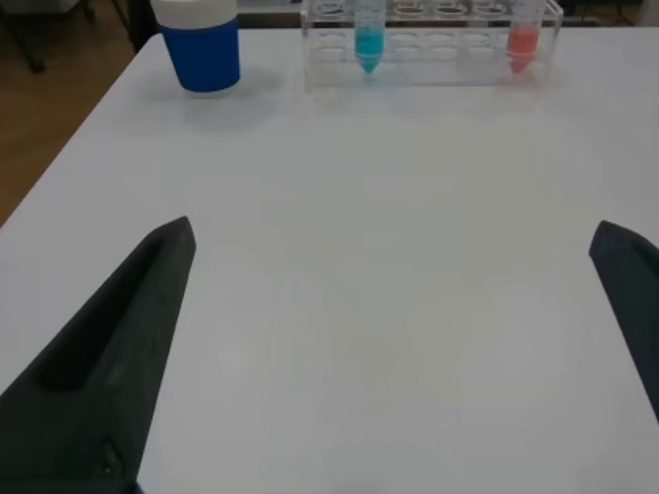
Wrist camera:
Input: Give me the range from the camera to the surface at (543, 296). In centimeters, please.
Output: about 29.5 cm
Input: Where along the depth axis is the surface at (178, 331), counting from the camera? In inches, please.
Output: about 11.2 in
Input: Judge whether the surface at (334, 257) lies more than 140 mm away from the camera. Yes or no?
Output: yes
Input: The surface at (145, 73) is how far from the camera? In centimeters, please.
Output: about 53.3 cm
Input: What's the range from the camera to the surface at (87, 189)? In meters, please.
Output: about 0.387 m
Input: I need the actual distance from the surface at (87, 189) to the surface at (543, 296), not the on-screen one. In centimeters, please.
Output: about 32.8 cm
